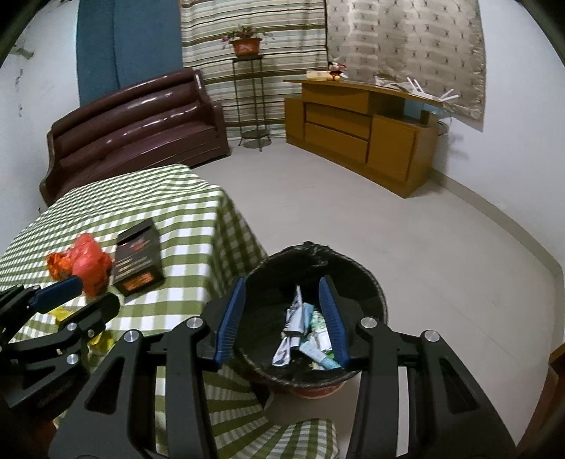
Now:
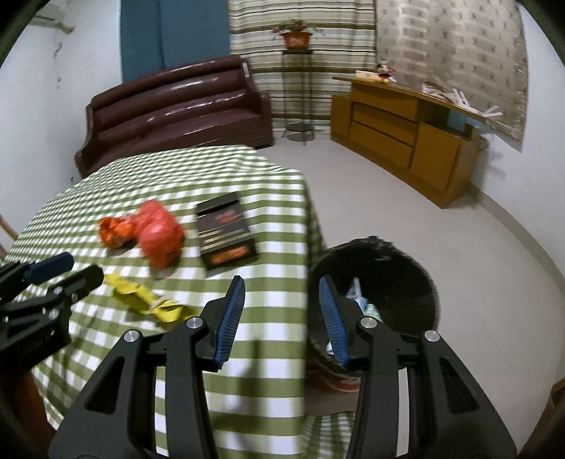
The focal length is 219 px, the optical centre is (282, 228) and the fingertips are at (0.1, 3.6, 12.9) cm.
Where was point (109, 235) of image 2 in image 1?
[55, 269]
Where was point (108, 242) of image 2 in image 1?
[55, 276]
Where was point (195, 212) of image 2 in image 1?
[117, 241]
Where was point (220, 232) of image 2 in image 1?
[130, 261]
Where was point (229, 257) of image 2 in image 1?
[138, 284]
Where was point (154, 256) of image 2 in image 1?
[84, 287]
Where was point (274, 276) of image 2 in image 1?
[174, 300]
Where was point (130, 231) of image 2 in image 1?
[70, 264]
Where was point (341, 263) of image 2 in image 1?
[277, 273]
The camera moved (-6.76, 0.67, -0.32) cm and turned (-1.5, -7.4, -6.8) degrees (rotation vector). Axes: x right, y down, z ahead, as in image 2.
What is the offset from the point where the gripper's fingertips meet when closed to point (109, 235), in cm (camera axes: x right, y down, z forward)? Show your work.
Match in image 1: (55, 269)
Lens distortion: too large to triangulate
Depth by eye ≈ 19.6 cm
Right of the camera ≈ -20.2 cm
Down from the camera ≈ 0.8 cm
Offset = (right, down, depth) - fingertips = (-20.2, 0.8, 19.6) - (0.1, 3.6, 12.9) = (-20.3, -2.8, 6.7) cm
Would the fingertips close on that exact spot? no
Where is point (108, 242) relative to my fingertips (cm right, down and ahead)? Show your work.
Match in image 1: (55, 276)
Lens distortion: too large to triangulate
Depth by eye ≈ 19.7 cm
Right of the camera ≈ -20.6 cm
Down from the camera ≈ 1.7 cm
Offset = (right, down, depth) - fingertips = (-20.6, 1.7, 19.7) - (0.1, 3.6, 12.9) = (-20.7, -1.9, 6.8) cm
Would the fingertips close on that exact spot? no
